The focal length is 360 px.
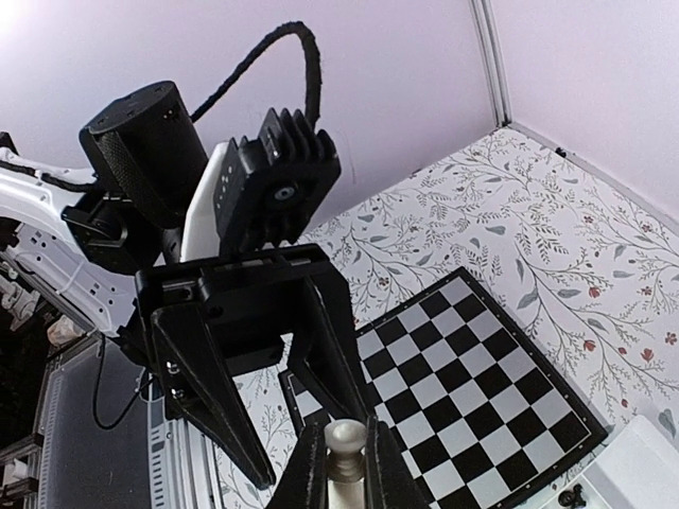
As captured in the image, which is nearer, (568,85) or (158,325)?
(158,325)

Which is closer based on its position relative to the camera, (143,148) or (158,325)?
(158,325)

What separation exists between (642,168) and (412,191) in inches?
15.61

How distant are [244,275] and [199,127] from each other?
0.48 metres

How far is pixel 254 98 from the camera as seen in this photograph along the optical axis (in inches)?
21.65

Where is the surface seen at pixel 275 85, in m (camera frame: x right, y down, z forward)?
(-0.108, -0.275, 0.548)

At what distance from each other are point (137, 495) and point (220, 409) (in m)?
0.48

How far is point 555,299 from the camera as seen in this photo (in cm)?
38.7

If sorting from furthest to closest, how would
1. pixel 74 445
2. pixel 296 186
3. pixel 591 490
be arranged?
pixel 74 445 > pixel 591 490 > pixel 296 186

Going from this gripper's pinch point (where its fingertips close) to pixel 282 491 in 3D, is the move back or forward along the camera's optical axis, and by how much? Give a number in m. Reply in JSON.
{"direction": "back", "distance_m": 0.032}

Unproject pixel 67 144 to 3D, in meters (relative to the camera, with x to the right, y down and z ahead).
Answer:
(-0.462, -0.182, 0.472)

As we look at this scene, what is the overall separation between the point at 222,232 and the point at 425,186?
1.771 ft

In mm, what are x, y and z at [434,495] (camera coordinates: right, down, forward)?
(89, 232, 284)

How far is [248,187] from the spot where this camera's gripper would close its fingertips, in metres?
0.08

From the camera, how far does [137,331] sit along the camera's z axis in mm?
441

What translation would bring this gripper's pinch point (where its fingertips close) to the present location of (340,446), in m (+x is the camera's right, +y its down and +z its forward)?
(-0.002, -0.004, -0.012)

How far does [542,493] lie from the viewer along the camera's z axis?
0.828 ft

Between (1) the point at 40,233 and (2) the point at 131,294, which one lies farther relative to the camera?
(2) the point at 131,294

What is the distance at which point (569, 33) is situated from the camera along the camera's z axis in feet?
1.31

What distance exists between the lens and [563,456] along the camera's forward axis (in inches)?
10.18

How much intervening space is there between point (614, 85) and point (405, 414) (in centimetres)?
52.2

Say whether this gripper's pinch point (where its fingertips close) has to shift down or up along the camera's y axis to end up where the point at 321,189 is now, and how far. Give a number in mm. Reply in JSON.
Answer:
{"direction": "up", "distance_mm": 75}

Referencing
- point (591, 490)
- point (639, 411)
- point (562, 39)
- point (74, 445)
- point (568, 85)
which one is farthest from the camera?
point (74, 445)

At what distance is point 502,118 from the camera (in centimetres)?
69.5

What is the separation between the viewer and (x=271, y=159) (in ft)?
0.35

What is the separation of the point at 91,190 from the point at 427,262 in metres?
0.42

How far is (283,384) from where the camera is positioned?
1.444 ft
